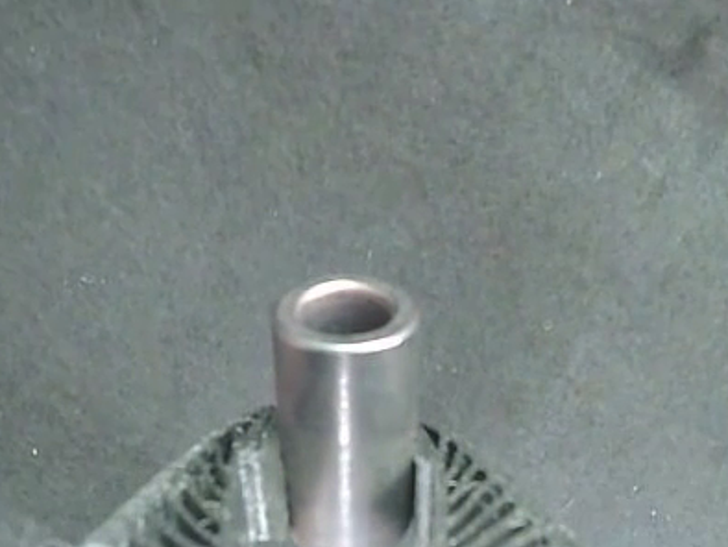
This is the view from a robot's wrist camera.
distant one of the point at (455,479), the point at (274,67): the point at (274,67)
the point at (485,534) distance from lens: 10.2 cm
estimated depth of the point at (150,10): 21.9 cm
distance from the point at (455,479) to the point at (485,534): 1.3 cm
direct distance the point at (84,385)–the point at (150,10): 10.2 cm
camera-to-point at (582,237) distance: 23.9 cm
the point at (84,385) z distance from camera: 23.1 cm
